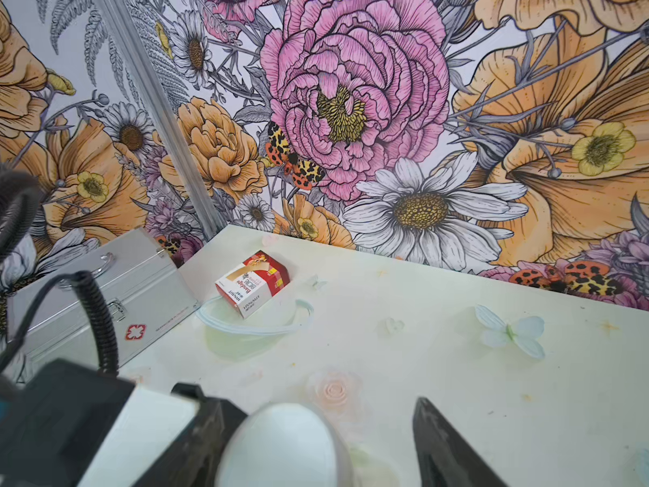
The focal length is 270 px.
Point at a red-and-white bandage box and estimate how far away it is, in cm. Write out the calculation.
Position in the image: (255, 281)
Endpoints: (229, 301), (278, 262)
Span in pixels = sqrt((278 - 229)^2 + (301 - 262)^2) = 63 px
Physical span: about 13.0 cm
Distance = focal length * physical span / span in pixels = 270 * 13.0 / 63 = 55.7 cm
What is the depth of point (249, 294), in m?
0.568
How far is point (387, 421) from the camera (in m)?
0.396
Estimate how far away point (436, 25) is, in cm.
37.1
